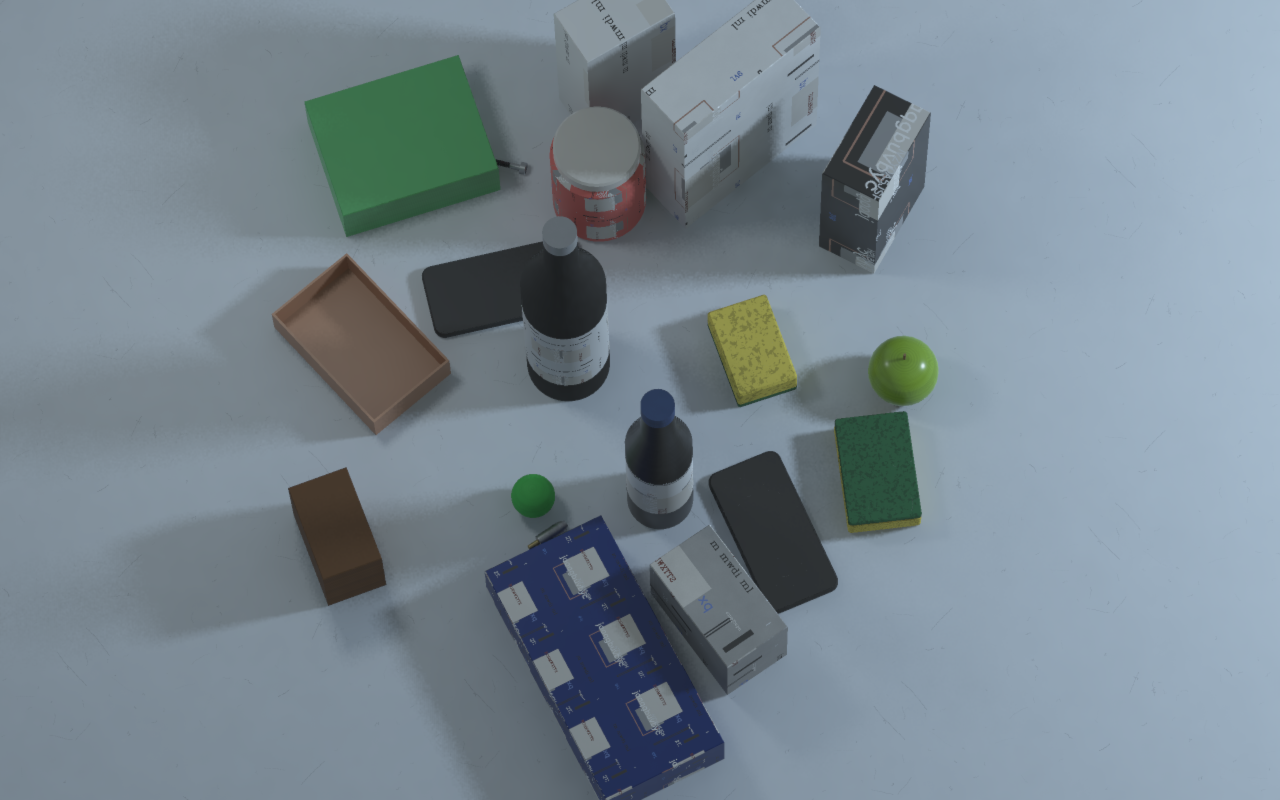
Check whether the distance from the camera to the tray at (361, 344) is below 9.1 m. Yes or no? Yes
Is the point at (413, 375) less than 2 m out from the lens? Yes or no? No
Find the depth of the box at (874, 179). 4.73 m
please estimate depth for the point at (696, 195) 4.85 m
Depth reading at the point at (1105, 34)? 4.96 m
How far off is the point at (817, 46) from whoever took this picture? 4.77 m
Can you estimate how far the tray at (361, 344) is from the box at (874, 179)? 0.50 m
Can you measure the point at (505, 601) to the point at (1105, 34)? 0.80 m
